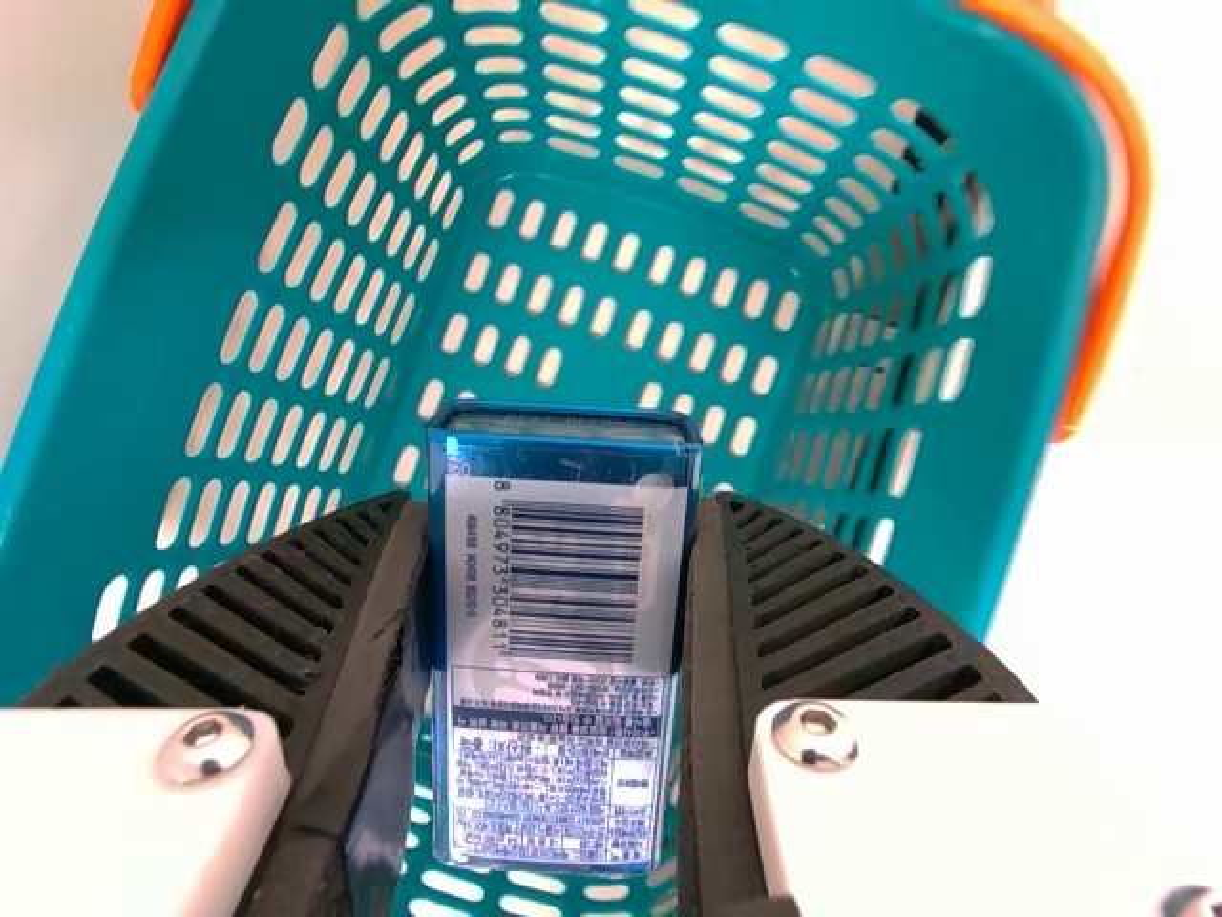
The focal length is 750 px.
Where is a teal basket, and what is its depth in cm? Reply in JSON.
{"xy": [799, 224], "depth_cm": 36.7}
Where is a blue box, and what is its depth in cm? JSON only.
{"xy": [562, 507], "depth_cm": 10.9}
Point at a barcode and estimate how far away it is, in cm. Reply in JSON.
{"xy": [575, 553], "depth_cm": 11.1}
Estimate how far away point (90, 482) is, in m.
0.21
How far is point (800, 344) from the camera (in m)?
0.40
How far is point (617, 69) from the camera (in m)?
0.31
